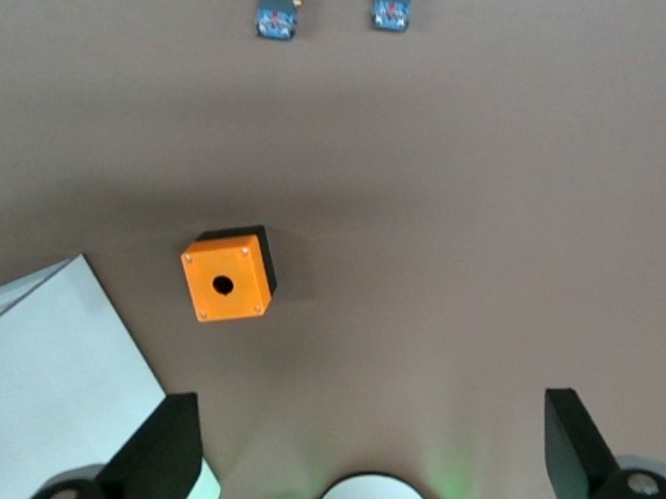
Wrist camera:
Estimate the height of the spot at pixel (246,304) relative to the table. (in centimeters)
6.2 centimetres.

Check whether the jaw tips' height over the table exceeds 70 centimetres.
No.

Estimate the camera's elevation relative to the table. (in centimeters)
60.5 centimetres.

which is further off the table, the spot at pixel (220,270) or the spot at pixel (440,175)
The spot at pixel (220,270).

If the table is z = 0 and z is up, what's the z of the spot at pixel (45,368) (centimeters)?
14.0 centimetres.

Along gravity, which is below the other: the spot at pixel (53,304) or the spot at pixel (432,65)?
The spot at pixel (432,65).

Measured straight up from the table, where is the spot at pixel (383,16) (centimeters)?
2.7 centimetres.

